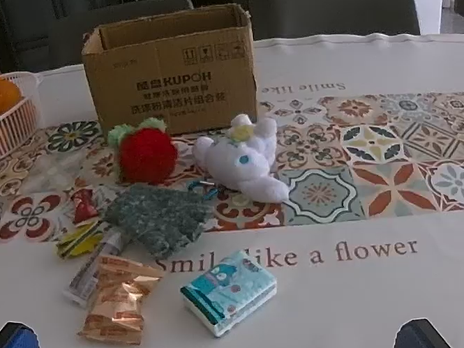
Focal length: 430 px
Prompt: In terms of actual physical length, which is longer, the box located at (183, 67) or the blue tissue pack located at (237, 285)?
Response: the box

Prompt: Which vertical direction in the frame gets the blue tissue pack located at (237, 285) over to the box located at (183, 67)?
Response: up

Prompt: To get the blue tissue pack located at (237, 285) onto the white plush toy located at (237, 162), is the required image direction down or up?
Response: up

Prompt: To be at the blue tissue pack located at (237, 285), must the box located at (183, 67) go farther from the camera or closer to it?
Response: closer

